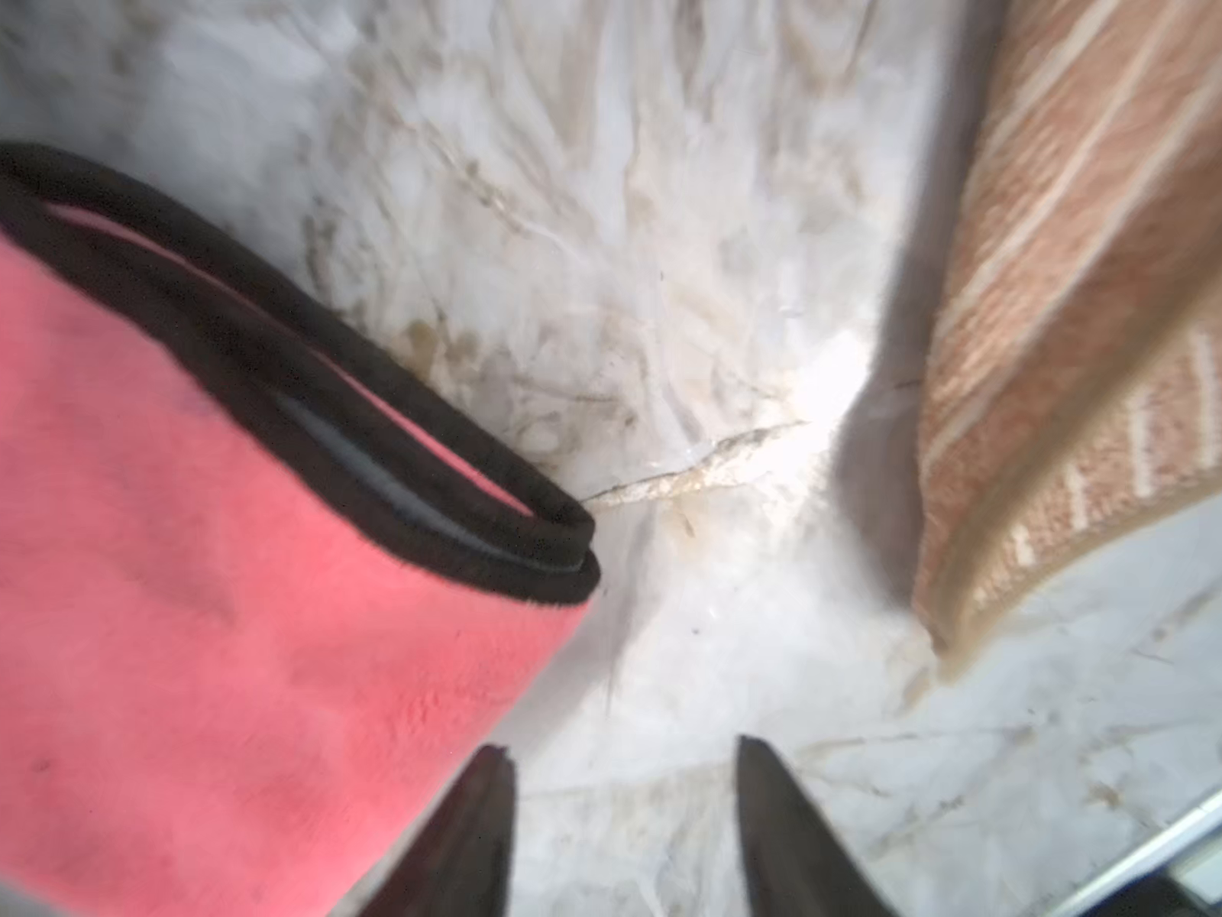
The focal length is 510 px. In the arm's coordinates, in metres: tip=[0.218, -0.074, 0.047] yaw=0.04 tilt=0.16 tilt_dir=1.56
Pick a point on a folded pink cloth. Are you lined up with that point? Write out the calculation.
Folded pink cloth: pixel (181, 555)
Spot straight below the gripper: (629, 636)
Error right in the picture ≈ -0.085 m
Error up in the picture ≈ 0.033 m
Picture right, in the arm's axes = (cos(yaw), sin(yaw)) = (cos(0.04), sin(0.04)) = (0.999, 0.040)
Picture up, in the arm's axes = (-sin(yaw), cos(yaw)) = (-0.040, 0.999)
Move = error right × picture right + error up × picture up = -0.085 × (0.999, 0.040) + 0.033 × (-0.040, 0.999) = (-0.086, 0.030) m
Target = tip + move = (0.218, -0.074) + (-0.086, 0.030) = (0.132, -0.044) m
Length of the move = √((-0.086)² + 0.030²) = 0.091 m
Lined up (within 0.02 m)? 0.091 ≥ 0.02, so no
